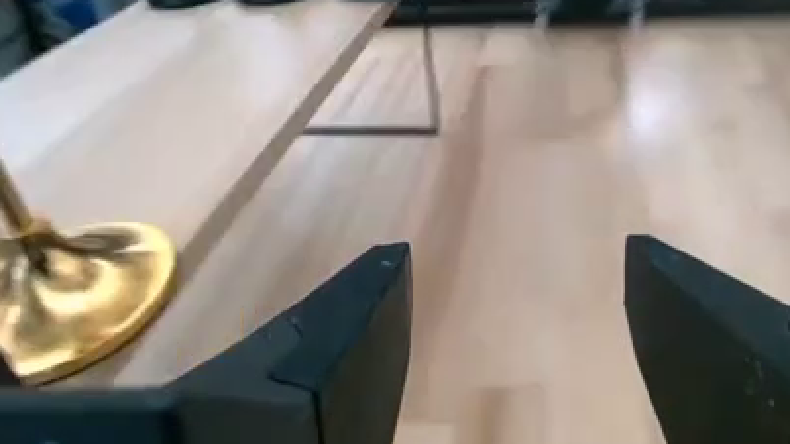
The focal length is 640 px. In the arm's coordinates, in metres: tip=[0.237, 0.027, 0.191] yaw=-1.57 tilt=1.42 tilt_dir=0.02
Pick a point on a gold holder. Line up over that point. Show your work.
Gold holder: pixel (63, 291)
Spot straight below the gripper: below the picture
Gap right in the picture ≈ -0.136 m
Gap up in the picture ≈ 0.058 m
Picture right, in the arm's axes = (cos(yaw), sin(yaw)) = (cos(-1.57), sin(-1.57)) = (0.001, -1.000)
Picture up, in the arm's axes = (-sin(yaw), cos(yaw)) = (1.000, 0.001)
Move = gap right * picture right + gap up * picture up = -0.136 * (0.001, -1.000) + 0.058 * (1.000, 0.001) = (0.058, 0.136) m
Goal = tip + move = (0.237, 0.027) + (0.058, 0.136) = (0.295, 0.163) m
Length of the move = sqrt(0.058^2 + 0.136^2) = 0.148 m
Lined up before the move (within 0.02 m)? 0.148 >= 0.02, so no
